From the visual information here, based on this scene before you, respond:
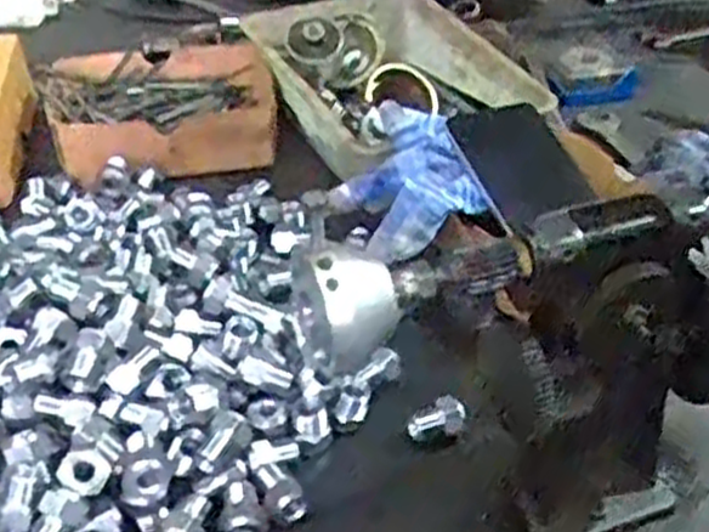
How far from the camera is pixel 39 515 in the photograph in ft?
1.473

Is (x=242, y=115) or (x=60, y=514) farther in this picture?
(x=242, y=115)

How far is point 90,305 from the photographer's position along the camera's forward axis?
0.527 meters

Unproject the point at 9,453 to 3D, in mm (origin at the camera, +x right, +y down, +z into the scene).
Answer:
(-168, 92, 473)

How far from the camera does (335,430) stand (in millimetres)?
528

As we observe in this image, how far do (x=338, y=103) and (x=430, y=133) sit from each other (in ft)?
0.482

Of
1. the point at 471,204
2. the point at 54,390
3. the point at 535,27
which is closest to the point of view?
the point at 54,390

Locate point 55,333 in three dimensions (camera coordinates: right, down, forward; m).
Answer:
(-0.160, 0.036, 0.520)

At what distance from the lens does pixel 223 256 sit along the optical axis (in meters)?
0.613

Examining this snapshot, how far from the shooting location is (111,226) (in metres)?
0.641

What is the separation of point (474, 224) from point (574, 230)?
0.219m

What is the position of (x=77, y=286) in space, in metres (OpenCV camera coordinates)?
(-0.152, 0.011, 0.536)

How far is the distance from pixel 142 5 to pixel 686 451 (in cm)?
76.1

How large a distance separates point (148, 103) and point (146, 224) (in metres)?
0.160

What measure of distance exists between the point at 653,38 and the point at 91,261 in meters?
0.666

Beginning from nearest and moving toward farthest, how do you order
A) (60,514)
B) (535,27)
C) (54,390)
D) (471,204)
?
(60,514) → (54,390) → (471,204) → (535,27)

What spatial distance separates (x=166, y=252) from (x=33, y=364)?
129 mm

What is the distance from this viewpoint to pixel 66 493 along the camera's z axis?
452 mm

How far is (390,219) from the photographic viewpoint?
636 millimetres

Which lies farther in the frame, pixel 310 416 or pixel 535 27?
pixel 535 27

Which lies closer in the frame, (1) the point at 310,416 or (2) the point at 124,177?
(1) the point at 310,416

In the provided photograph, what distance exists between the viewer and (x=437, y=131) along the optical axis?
66.4cm

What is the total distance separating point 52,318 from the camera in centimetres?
52.6
